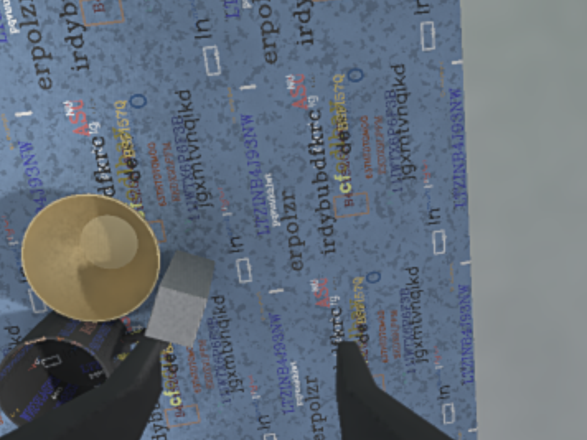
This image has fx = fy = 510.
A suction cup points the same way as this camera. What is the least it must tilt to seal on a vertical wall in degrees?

77 deg

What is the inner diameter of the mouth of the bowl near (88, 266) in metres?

0.091 meters

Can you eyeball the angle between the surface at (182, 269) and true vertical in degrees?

0 deg

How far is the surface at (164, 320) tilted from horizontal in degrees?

0 deg

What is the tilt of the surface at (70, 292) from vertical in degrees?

25 deg

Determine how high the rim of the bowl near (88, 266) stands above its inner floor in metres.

0.047 meters

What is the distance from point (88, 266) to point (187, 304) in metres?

0.118 meters

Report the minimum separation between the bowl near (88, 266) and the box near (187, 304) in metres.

0.005 meters

